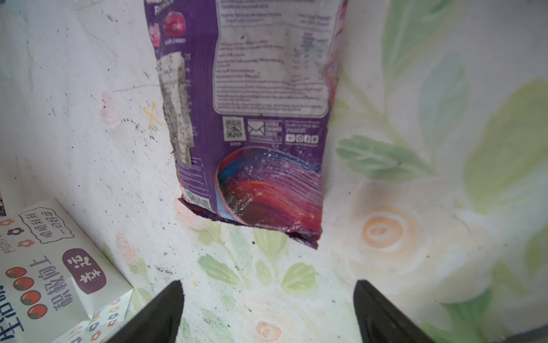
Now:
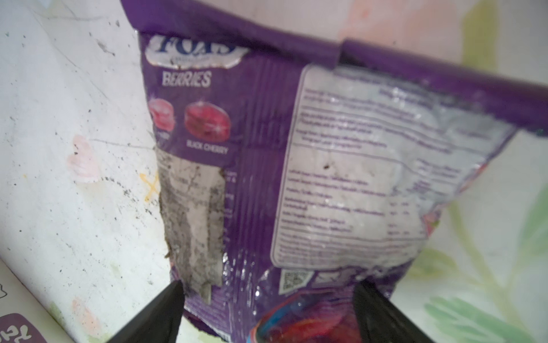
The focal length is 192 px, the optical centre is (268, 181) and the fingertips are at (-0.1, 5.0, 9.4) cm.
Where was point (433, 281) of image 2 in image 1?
[337, 126]
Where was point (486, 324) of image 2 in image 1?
[381, 152]
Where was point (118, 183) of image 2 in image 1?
[131, 120]
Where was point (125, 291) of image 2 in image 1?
[147, 213]
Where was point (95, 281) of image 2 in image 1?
[127, 212]
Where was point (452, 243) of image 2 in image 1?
[342, 89]
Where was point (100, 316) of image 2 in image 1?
[134, 243]
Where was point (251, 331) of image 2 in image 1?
[214, 175]
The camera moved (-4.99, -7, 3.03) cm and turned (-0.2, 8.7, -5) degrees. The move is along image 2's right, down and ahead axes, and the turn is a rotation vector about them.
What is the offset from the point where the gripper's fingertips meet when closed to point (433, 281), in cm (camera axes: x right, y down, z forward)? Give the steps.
Match in image 1: (337, 126)
Lens distortion: small, but non-square pixels can throw off triangulation
Depth by eye ≈ 8.7 cm
Right of the camera ≈ 7.5 cm
Down from the camera ≈ 4.2 cm
Offset = (right, down, depth) - fingertips = (7.5, 4.2, 8.7) - (-0.1, 5.0, 9.4) = (7.6, -0.8, -0.7) cm
Would the fingertips close on that exact spot? no
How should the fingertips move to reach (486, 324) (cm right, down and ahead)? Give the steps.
Match in image 1: (381, 152)
Lens distortion: small
Without the rotation = (381, 152) rotated by (0.2, -8.7, 5) degrees = (347, 161)
Parallax in y = 161 - 324 = -163 px
Pixels from centre = 161 - 181 = -20 px
Depth = (focal length * move down - pixels from centre * move ahead) / parallax = (192 * (-7) - (-20) * 3.03) / (-163) = (-1344 - (-60.6)) / (-163) = -1283.4 / (-163) = 7.9 cm
Right of the camera ≈ 9.1 cm
Down from the camera ≈ 5.4 cm
Offset = (right, down, depth) - fingertips = (9.1, 5.4, 7.9) - (-0.1, 5.0, 9.4) = (9.2, 0.4, -1.5) cm
Would the fingertips close on that exact spot? no
